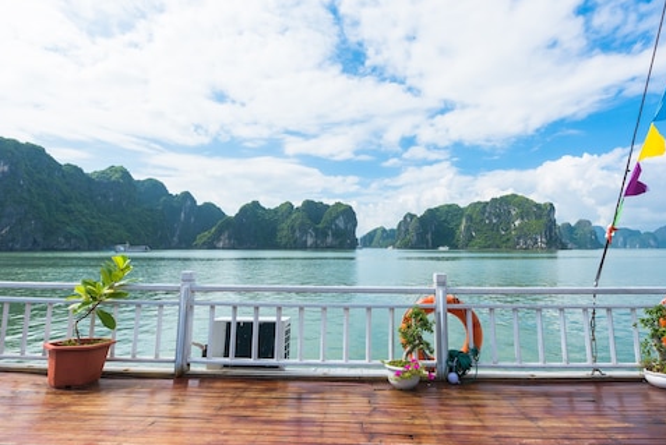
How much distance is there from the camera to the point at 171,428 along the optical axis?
8.87ft

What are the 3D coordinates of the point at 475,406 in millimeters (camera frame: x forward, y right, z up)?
(3007, 1105, -1417)

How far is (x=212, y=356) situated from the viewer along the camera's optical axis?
4.19 metres

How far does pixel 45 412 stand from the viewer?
3.06 m

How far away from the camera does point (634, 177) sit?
13.0ft

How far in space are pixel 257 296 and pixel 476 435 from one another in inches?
662

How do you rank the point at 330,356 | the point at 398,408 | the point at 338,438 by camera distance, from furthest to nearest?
1. the point at 330,356
2. the point at 398,408
3. the point at 338,438

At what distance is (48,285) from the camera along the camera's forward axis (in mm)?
4173

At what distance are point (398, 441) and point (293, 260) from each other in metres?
53.5

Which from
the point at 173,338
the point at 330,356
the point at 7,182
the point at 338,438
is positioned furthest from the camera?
the point at 7,182

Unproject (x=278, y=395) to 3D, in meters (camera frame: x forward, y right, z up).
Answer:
(3.38, -0.44, -1.45)

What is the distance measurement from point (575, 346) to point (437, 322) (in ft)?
30.9

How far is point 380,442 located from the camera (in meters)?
2.42

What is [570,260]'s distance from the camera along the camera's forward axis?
55.8m

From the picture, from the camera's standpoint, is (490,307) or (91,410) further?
(490,307)

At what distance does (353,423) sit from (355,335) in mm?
9445

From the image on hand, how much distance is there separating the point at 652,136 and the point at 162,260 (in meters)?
56.0

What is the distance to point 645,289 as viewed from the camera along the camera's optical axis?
364cm

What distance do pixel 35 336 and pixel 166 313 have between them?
4793 millimetres

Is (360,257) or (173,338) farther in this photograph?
(360,257)

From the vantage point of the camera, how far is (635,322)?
3508 millimetres

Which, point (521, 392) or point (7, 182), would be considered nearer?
point (521, 392)

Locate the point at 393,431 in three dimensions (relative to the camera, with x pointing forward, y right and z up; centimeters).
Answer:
(258, 40, -136)
